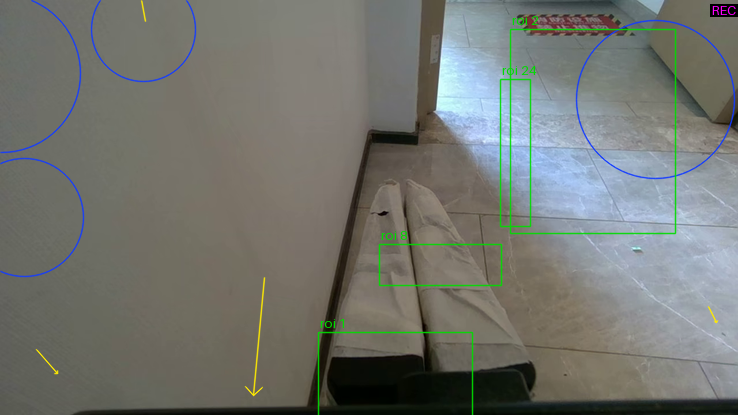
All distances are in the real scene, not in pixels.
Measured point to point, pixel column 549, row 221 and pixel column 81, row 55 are one hundred eleven centimetres apart.
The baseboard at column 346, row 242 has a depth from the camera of one hundred one centimetres.
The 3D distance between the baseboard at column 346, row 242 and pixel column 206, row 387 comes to sixty-eight centimetres.
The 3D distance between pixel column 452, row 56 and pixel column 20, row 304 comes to two hundred twelve centimetres.
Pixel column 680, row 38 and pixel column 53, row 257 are two hundred thirty-three centimetres apart.
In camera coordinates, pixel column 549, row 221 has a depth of one hundred eight centimetres.
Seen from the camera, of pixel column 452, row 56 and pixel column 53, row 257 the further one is pixel column 452, row 56.
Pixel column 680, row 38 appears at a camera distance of one hundred seventy centimetres.
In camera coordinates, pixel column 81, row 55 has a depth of twenty centimetres.
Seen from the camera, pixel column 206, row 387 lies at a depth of thirty-four centimetres.
